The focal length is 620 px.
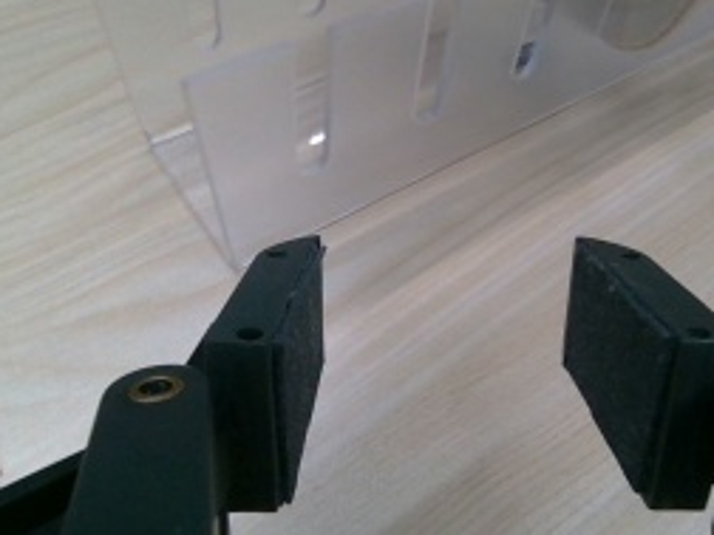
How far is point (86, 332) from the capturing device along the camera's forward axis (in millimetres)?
175

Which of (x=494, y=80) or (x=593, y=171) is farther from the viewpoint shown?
(x=593, y=171)

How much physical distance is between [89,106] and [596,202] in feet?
0.597

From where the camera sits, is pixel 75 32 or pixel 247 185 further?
pixel 75 32

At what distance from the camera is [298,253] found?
0.348 ft

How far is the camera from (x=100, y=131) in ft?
0.730

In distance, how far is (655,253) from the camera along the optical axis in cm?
19.0

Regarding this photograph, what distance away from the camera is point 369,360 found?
16.9cm

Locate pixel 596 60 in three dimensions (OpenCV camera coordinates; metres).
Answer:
(0.087, -0.075, 0.219)

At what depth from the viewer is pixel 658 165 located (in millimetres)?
213

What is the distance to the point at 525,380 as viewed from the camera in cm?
16.5

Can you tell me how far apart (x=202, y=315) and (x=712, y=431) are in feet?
0.448

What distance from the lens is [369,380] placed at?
0.166 m

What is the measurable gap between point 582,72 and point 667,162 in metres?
0.045

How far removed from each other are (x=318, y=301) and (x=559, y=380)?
8.4 centimetres

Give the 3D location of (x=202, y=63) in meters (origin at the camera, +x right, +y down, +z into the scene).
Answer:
(-0.050, -0.066, 0.206)

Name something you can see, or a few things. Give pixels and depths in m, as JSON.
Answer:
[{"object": "rack", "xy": [375, 106], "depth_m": 0.167}]

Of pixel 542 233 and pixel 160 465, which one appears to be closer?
pixel 160 465
